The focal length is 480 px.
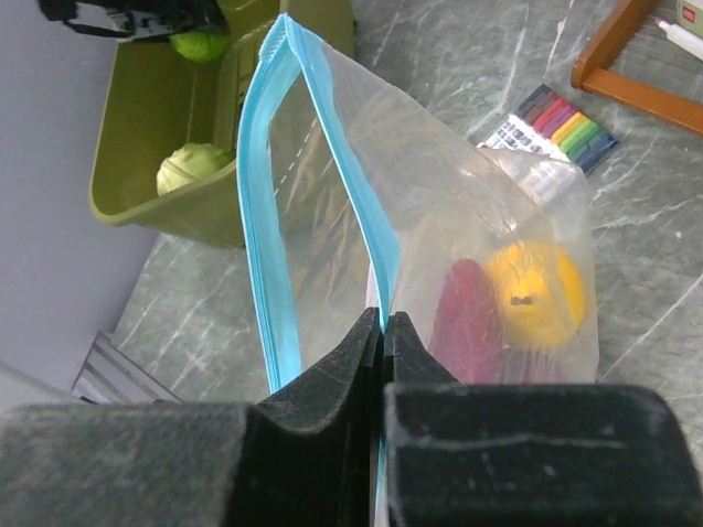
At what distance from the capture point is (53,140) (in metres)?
0.652

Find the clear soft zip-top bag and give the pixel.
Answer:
[414, 197]

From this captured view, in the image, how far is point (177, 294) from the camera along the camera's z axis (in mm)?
694

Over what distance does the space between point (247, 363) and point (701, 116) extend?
1.694 ft

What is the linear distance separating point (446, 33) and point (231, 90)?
1.096ft

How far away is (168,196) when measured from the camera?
1.491ft

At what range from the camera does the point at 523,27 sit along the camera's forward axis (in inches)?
19.32

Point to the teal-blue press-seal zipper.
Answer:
(259, 219)

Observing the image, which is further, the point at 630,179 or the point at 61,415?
the point at 630,179

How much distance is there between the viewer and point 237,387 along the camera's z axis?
22.76 inches

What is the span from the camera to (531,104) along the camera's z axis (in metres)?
0.446

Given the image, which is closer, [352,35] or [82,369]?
[352,35]

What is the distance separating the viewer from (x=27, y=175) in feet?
2.109

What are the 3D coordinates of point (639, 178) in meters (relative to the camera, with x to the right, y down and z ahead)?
(0.245, -0.073, 0.381)

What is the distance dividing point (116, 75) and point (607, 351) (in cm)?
62.3

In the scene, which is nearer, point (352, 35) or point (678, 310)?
point (678, 310)

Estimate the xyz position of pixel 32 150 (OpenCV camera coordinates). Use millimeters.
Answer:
(-395, -141, 639)

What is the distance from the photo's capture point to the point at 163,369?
665 millimetres

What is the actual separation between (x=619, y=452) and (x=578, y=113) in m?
0.454
